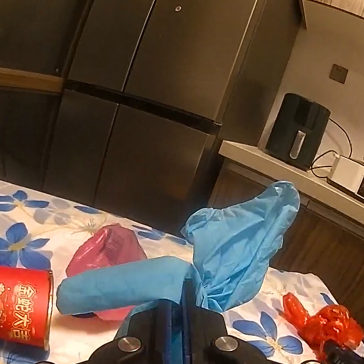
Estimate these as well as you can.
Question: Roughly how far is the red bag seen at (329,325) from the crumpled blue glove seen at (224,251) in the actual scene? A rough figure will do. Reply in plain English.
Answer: Roughly 10 in in a straight line.

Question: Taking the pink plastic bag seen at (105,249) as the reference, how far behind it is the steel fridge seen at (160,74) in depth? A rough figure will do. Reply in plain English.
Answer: 26 in more distance.

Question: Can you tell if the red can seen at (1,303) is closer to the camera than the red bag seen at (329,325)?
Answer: Yes.

